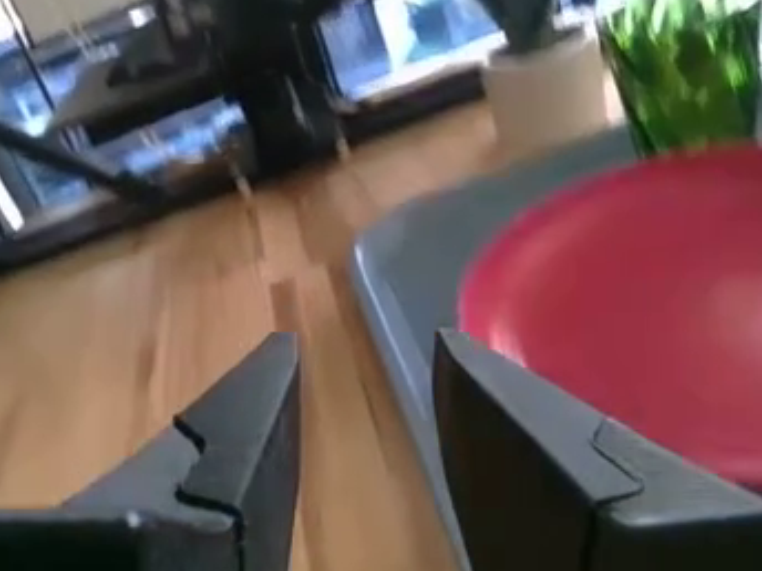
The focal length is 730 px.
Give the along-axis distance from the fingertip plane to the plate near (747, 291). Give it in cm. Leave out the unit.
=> 21.9
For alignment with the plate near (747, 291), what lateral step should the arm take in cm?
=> right 20.3
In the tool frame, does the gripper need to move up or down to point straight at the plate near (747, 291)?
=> down
